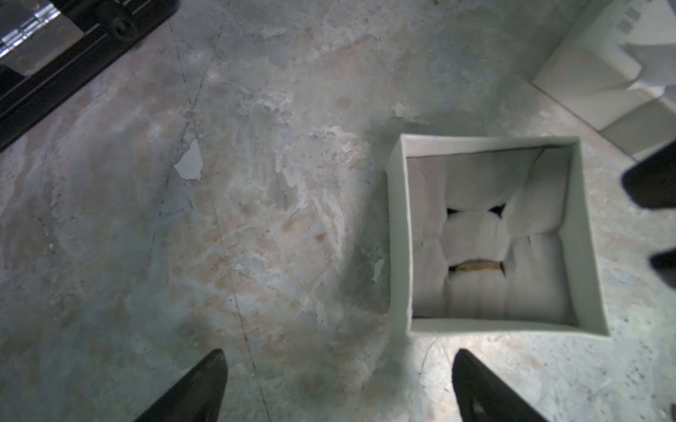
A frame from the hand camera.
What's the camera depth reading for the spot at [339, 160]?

13.4 cm

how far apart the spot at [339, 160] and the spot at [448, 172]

5.5 cm

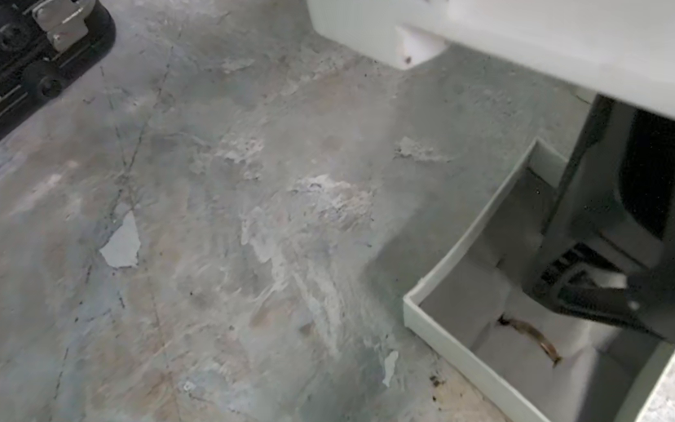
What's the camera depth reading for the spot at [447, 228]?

21.1 cm

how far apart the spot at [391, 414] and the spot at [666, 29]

14.8 cm

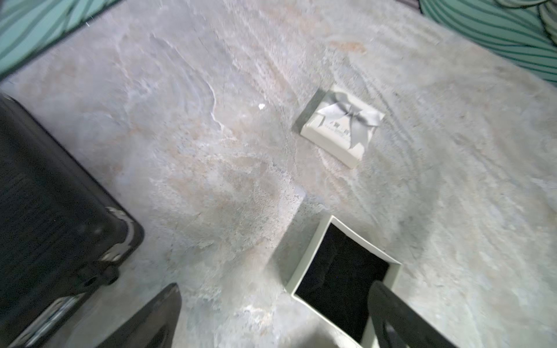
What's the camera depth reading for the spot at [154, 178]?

20.4 cm

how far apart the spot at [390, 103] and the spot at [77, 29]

43.6 cm

